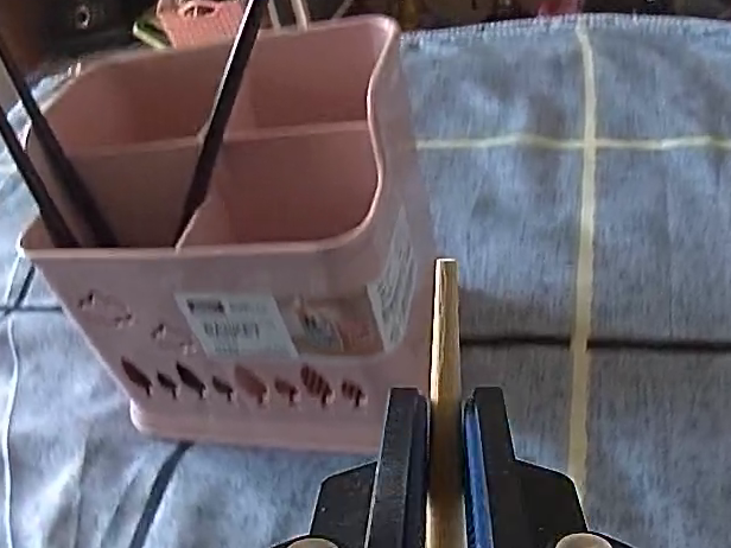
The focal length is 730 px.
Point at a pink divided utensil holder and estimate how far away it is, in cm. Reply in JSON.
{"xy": [279, 323], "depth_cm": 24.7}
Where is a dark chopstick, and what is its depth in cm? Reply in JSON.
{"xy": [42, 131], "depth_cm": 26.0}
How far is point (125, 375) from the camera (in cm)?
29.1
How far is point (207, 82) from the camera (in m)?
0.293
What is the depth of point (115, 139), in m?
0.302
